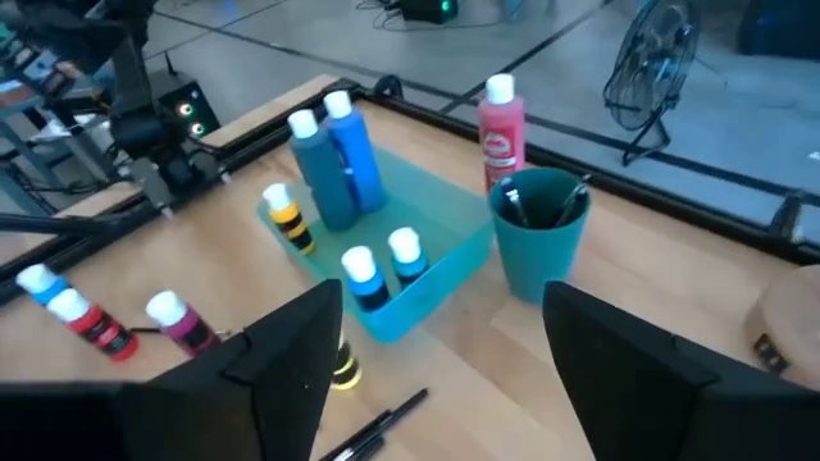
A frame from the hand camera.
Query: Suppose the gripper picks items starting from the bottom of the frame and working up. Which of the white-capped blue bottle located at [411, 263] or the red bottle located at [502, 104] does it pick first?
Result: the white-capped blue bottle
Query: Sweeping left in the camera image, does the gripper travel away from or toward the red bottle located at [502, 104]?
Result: away from
